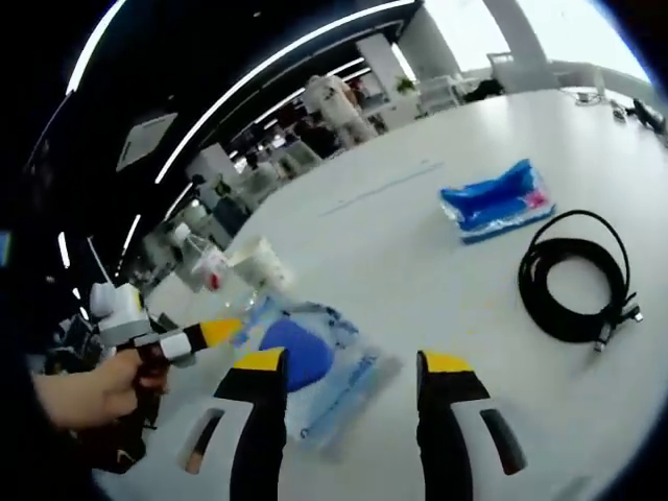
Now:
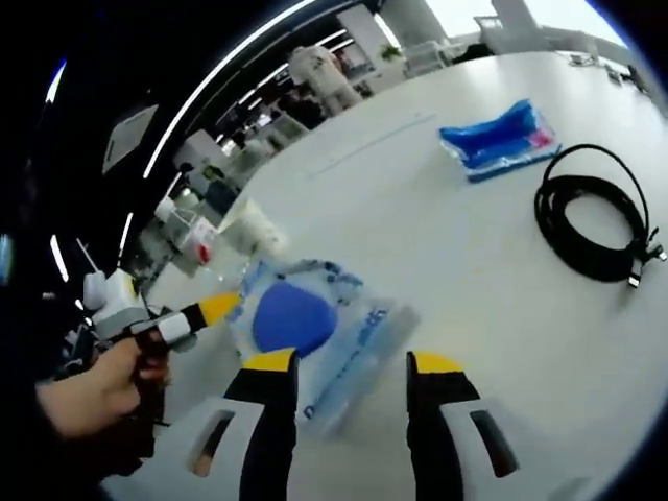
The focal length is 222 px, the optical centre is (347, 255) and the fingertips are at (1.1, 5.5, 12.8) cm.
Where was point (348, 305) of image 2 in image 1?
[344, 349]
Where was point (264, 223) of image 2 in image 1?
[273, 261]
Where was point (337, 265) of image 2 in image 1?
[337, 312]
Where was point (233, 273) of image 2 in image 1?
[239, 302]
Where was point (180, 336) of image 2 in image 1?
[180, 355]
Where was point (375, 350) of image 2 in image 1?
[363, 390]
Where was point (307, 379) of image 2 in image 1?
[303, 407]
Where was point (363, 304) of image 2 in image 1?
[357, 350]
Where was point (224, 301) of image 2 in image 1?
[227, 324]
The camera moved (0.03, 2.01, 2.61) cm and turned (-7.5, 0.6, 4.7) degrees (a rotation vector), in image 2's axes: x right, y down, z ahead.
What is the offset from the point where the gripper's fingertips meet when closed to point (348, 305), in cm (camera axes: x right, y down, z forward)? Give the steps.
In image 1: (344, 349)
Lens distortion: too large to triangulate
Depth: about 16.4 cm
Right of the camera = (x - centre x) * depth / focal length = (348 - 347) * 16.4 / 222 = 0.1 cm
Down from the camera = (y - centre y) * depth / focal length = (305 - 255) * 16.4 / 222 = 3.7 cm
Offset = (right, down, depth) - fingertips = (0.1, 3.7, 16.4) - (1.1, 5.5, 12.8) = (-1.0, -1.8, 3.6) cm
If I closed now, would that point be between the fingertips? no
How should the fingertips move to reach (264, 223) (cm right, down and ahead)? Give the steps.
In image 1: (273, 261)
Lens distortion: too large to triangulate
Depth: about 27.3 cm
Right of the camera: about -10.9 cm
Down from the camera: about -4.2 cm
Offset = (right, down, depth) - fingertips = (-10.9, -4.2, 27.3) - (1.1, 5.5, 12.8) = (-12.0, -9.7, 14.5) cm
If I closed now, would that point be between the fingertips? no
